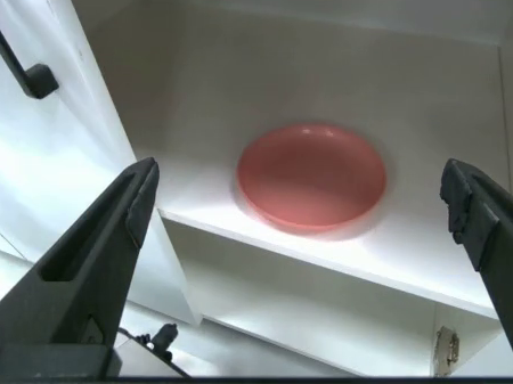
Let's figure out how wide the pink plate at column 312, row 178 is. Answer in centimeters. 15.6
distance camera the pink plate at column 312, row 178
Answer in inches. 15.9
